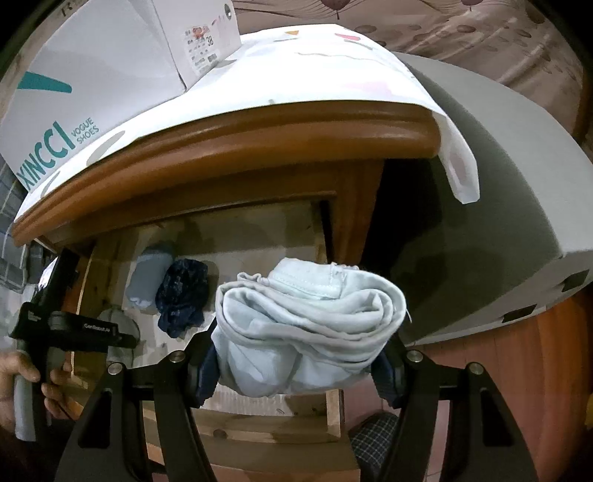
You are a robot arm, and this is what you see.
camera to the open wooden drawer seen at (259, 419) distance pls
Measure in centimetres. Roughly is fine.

19 cm

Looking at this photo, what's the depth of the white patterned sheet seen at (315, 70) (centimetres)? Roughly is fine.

9 cm

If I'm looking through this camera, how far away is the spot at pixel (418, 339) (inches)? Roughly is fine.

11 in

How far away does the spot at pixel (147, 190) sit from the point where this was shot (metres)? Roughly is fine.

0.10 m

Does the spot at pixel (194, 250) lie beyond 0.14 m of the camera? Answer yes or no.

yes

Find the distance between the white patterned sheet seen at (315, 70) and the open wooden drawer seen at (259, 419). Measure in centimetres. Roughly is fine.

29 cm

